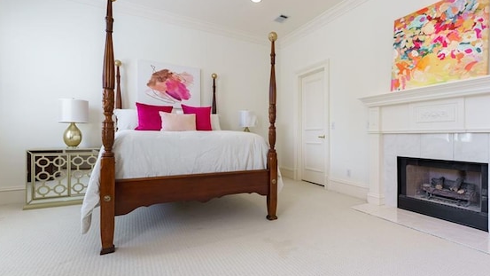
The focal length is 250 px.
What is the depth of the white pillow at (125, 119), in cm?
338.5
